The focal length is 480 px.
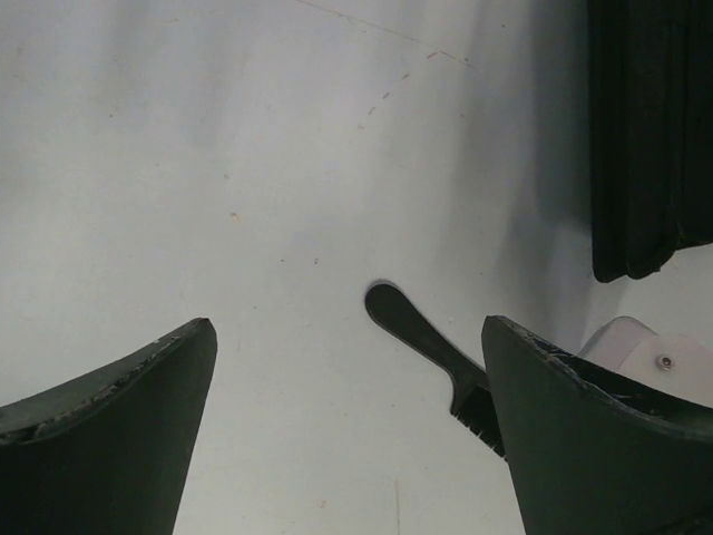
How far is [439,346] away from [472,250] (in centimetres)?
5.8

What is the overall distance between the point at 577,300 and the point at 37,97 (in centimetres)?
31.3

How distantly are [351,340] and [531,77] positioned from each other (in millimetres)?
182

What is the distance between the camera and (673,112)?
0.316 m

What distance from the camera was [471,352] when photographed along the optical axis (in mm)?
286

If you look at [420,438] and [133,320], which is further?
[420,438]

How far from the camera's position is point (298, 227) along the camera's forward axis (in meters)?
0.233

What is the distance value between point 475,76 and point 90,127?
0.629ft

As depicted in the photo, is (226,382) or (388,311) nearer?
(226,382)

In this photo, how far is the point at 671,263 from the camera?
34.9 cm

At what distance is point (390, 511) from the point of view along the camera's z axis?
0.913ft

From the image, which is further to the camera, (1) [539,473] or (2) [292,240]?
(2) [292,240]

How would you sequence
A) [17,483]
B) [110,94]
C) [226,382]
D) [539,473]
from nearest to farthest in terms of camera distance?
[17,483] < [539,473] < [110,94] < [226,382]

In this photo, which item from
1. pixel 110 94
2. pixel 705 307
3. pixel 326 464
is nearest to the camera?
pixel 110 94

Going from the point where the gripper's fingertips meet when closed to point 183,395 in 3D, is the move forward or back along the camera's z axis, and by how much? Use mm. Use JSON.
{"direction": "back", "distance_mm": 29}

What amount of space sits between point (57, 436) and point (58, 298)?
5.92 inches

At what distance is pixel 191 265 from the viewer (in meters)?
0.215

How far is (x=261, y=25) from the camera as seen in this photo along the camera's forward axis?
0.700 ft

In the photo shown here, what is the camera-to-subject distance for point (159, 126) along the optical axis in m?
0.203

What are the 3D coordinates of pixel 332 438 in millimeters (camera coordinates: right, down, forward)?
(-13, 92, 256)

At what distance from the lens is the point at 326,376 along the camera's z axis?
0.250 metres

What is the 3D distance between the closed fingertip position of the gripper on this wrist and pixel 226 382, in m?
0.106

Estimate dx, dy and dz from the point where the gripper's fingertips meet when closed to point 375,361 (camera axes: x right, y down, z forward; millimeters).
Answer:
(14, 32, 111)

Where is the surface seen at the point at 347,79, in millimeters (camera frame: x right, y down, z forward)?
(-5, -91, 233)

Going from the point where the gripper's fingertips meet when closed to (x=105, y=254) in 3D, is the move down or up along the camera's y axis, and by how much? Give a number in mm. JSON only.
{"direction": "up", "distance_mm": 25}

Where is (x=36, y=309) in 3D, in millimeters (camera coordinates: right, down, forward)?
(-131, 17, 193)

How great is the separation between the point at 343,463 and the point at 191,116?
7.57 inches
